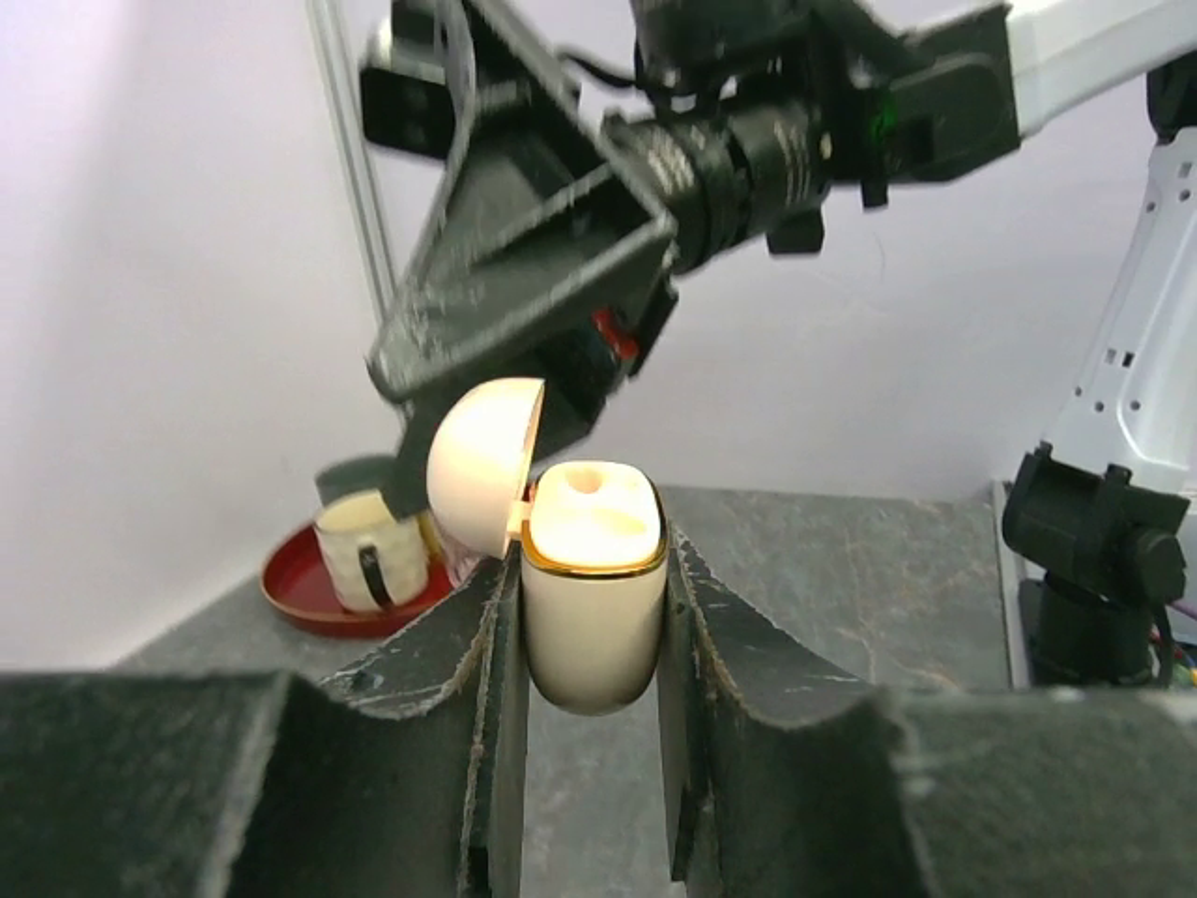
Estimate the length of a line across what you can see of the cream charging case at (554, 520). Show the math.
True span ≈ 5.7 cm
Edge pixels: (475, 388), (650, 678)
Span in pixels = sqrt((650 - 475)^2 + (678 - 388)^2) = 339 px
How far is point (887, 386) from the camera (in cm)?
75.5
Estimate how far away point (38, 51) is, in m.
0.60
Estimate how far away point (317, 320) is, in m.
0.88
